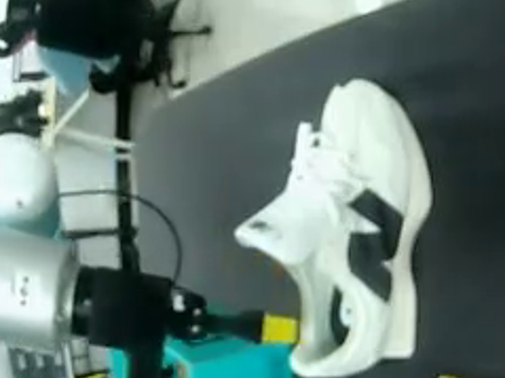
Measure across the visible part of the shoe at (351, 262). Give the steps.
Real size ≈ 24.6 cm
Edge pixels: (305, 122), (383, 359)
Apparent size = √((383 - 305)² + (359 - 122)²) = 250 px
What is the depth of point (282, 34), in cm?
178.7
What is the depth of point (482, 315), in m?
0.368
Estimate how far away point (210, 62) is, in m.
2.267
